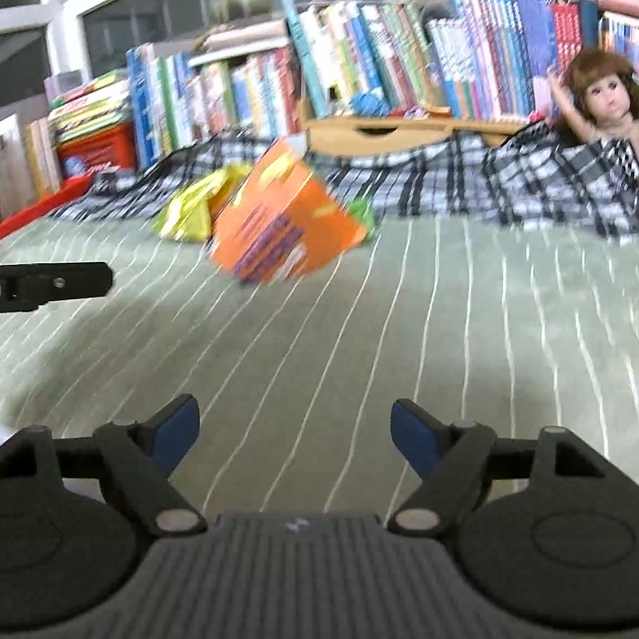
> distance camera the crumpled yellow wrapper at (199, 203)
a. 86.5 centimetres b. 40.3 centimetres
b
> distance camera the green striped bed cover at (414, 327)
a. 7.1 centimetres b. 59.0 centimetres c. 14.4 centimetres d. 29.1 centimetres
d
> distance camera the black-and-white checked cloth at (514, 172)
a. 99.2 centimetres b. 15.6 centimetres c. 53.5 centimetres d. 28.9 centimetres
c
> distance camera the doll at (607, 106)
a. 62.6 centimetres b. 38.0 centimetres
b
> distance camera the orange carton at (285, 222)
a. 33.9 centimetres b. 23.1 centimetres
a
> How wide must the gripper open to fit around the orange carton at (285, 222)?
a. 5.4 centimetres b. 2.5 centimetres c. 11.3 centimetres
c
